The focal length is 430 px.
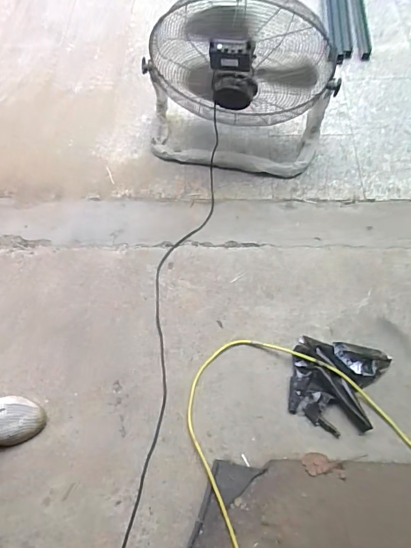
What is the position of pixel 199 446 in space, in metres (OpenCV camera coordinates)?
(-0.019, 0.410, 1.041)

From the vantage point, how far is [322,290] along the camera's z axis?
4.098 feet

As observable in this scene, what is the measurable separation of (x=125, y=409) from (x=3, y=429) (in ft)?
0.954

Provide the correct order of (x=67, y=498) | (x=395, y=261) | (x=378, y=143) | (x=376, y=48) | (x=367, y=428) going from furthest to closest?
(x=376, y=48), (x=378, y=143), (x=395, y=261), (x=367, y=428), (x=67, y=498)

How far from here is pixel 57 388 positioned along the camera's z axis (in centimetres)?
110.5

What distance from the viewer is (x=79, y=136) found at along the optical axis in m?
1.625

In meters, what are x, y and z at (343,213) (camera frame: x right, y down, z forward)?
(0.437, -0.197, 1.456)

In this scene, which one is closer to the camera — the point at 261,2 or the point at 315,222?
the point at 261,2

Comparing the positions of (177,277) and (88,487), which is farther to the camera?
(177,277)

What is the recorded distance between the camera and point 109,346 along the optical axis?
1.165 metres

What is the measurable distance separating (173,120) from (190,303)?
0.802m

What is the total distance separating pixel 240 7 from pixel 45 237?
2.831 feet

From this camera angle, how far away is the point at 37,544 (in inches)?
36.27

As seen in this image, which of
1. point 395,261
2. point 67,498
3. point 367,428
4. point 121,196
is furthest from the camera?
point 121,196

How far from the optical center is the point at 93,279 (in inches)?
49.60

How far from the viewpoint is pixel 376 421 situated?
3.560 ft

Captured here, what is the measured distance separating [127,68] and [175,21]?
2.058 ft

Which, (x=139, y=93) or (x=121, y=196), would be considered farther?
(x=139, y=93)

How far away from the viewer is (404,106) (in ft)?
5.711

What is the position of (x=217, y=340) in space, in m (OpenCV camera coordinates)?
(0.027, 0.179, 1.177)

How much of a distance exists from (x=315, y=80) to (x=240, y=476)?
113.6 centimetres

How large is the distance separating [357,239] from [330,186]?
0.848 ft

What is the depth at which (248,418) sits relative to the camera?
1.085 meters
